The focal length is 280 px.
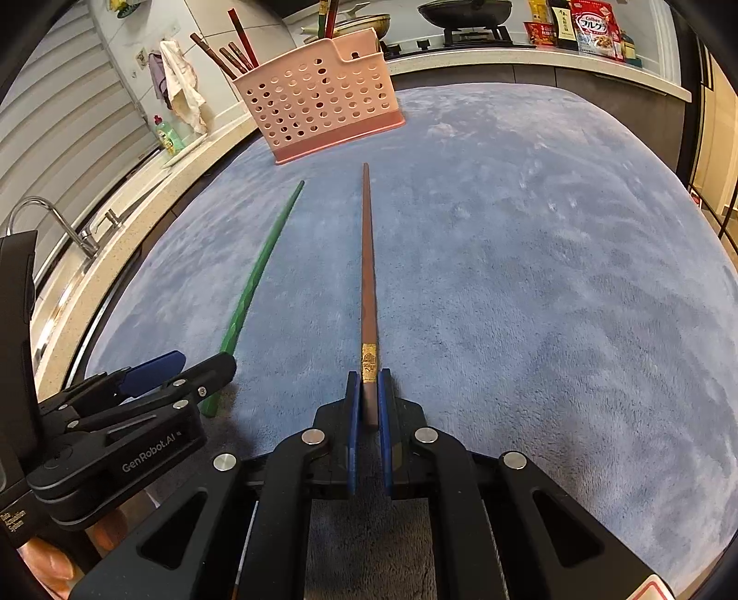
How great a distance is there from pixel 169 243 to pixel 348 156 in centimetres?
27.8

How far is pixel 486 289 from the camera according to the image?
13.6 centimetres

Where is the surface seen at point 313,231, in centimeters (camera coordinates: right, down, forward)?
(-4.4, -6.1, 21.3)

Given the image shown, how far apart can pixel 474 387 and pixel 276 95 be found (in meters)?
0.369

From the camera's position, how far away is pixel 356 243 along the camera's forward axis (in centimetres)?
18.8

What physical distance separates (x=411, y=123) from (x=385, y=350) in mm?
315

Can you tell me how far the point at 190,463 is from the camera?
12.4 cm

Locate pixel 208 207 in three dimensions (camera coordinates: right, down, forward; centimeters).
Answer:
(-23.6, -14.9, 34.8)

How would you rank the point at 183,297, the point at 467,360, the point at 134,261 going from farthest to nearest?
the point at 134,261 > the point at 183,297 > the point at 467,360

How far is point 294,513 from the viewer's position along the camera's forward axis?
47 mm

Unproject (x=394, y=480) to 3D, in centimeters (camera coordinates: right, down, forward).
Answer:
(0.6, 4.3, 6.3)

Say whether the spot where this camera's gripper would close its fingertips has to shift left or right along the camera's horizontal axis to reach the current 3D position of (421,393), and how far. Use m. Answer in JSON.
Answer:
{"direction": "right", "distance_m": 0.020}

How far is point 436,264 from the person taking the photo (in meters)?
0.156

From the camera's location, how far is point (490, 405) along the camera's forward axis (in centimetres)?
10.5

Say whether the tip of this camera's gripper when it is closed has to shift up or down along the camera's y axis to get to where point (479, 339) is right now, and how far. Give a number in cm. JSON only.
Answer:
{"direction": "up", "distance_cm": 2.3}

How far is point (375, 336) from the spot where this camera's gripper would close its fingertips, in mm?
25

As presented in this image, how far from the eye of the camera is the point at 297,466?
0.063 meters

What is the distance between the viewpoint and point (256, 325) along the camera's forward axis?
170 mm

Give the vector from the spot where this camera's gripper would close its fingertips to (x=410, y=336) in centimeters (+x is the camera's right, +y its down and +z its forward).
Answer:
(1.8, -2.4, 0.6)

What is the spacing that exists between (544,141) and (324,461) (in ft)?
1.014

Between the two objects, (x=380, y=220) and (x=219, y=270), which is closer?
(x=380, y=220)

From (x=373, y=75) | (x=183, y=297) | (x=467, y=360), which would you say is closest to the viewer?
(x=467, y=360)

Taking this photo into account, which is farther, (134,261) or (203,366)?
(134,261)

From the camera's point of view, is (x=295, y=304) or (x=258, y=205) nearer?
(x=295, y=304)

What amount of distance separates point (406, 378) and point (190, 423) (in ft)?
0.306

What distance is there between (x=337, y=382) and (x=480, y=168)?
0.641 feet

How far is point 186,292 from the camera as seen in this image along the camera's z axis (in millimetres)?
228
